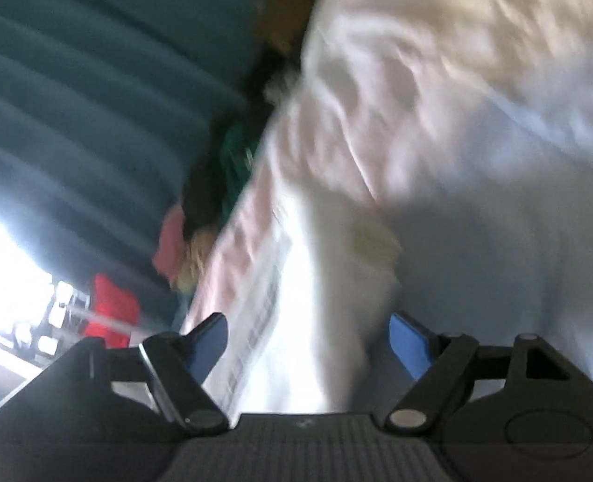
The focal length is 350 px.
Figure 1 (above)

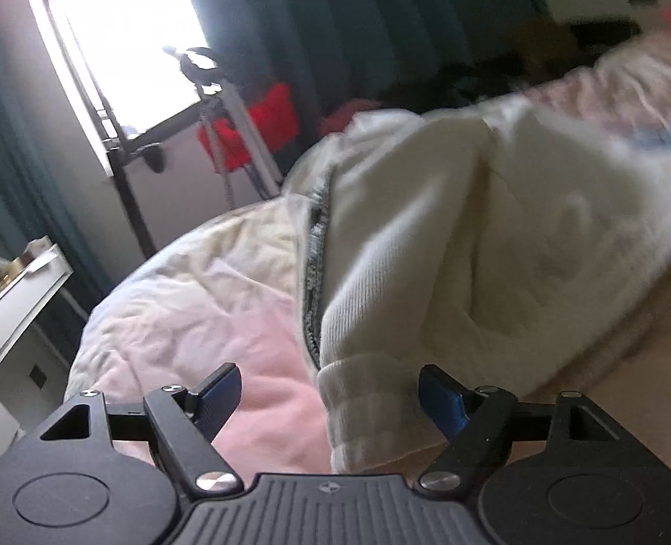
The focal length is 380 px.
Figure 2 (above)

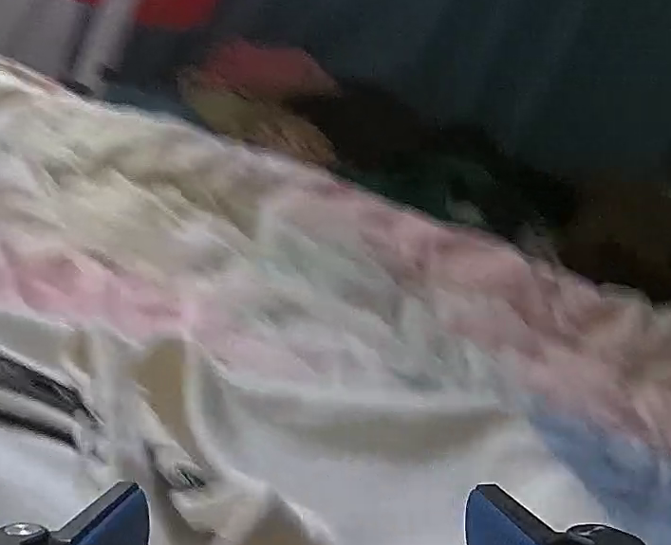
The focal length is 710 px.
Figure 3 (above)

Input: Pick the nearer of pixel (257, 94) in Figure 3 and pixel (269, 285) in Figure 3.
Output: pixel (269, 285) in Figure 3
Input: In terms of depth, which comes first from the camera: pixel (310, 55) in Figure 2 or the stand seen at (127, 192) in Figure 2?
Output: the stand seen at (127, 192) in Figure 2
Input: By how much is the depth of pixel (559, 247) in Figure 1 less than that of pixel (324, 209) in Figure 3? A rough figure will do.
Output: 52 centimeters
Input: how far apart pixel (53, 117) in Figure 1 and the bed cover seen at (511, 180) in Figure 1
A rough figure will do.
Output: ~164 centimeters
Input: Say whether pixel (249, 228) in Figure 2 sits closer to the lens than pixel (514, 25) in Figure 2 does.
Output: yep
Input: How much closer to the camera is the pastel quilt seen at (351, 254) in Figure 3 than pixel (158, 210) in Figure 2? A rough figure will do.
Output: 108 centimeters
